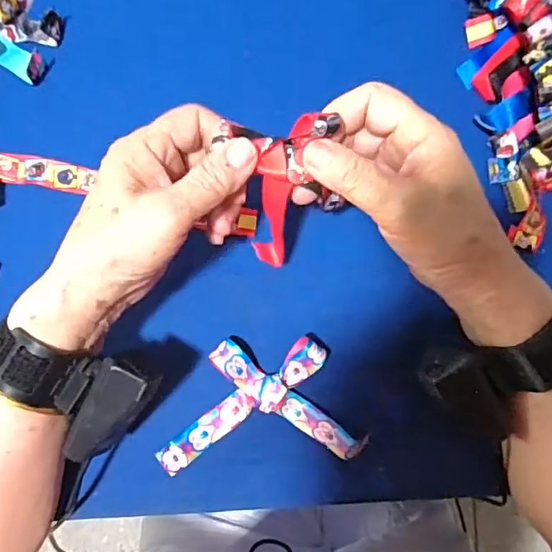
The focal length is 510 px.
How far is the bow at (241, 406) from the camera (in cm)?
35.1
